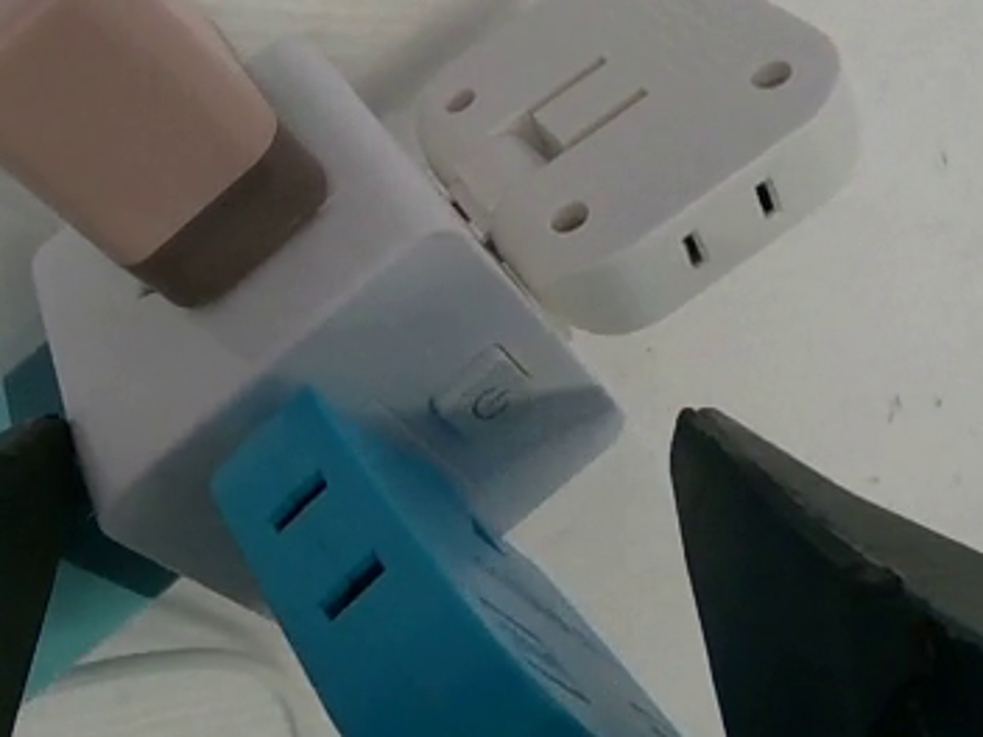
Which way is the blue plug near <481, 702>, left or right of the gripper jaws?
right
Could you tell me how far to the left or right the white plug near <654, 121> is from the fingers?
0.041 metres right
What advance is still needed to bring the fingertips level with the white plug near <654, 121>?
0.039 metres
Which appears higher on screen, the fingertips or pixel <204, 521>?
the fingertips
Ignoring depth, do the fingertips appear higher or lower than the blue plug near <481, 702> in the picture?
higher
